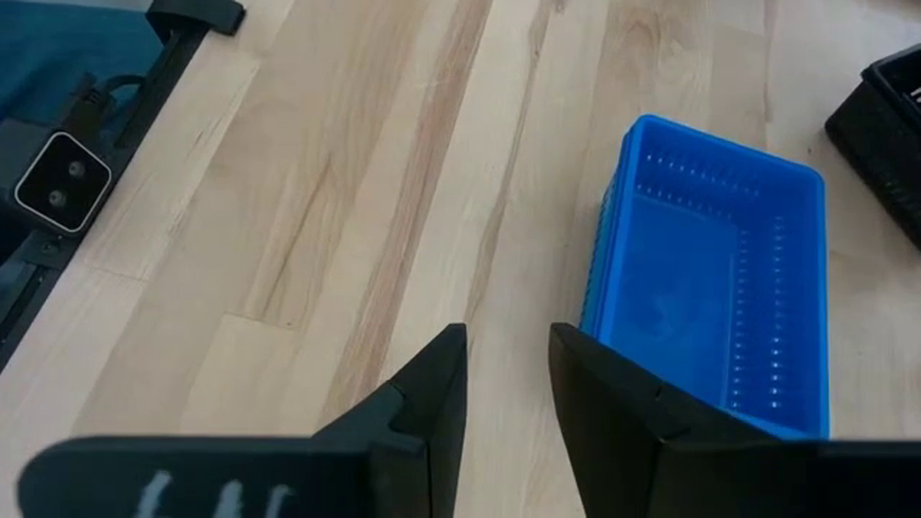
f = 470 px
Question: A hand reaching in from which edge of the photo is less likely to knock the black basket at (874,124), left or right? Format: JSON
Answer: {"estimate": "left"}

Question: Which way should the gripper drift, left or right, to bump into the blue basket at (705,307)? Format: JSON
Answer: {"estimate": "right"}

